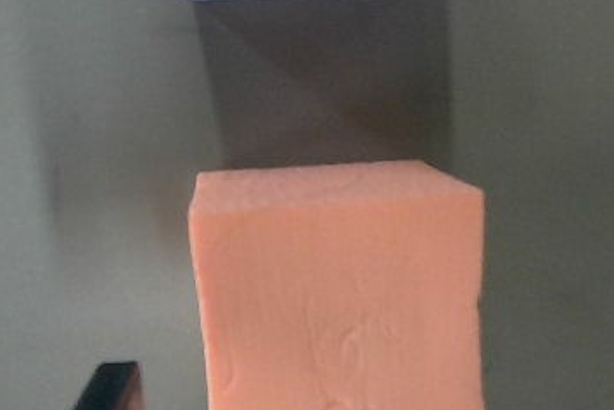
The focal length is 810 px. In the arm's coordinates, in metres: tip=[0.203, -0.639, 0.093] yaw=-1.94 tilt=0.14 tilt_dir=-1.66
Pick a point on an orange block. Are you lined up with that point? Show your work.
Orange block: pixel (338, 274)
Where the gripper would land: (382, 371)
Gap right in the picture ≈ -0.009 m
Gap up in the picture ≈ 0.020 m
Picture right, in the arm's axes = (cos(yaw), sin(yaw)) = (cos(-1.94), sin(-1.94)) = (-0.361, -0.933)
Picture up, in the arm's axes = (-sin(yaw), cos(yaw)) = (0.933, -0.361)
Move = gap right × picture right + gap up × picture up = -0.009 × (-0.361, -0.933) + 0.020 × (0.933, -0.361) = (0.022, 0.001) m
Target = tip + move = (0.203, -0.639) + (0.022, 0.001) = (0.225, -0.638) m
Length of the move = √(0.022² + 0.001²) = 0.022 m
Lined up (within 0.02 m)? 0.022 ≥ 0.02, so no
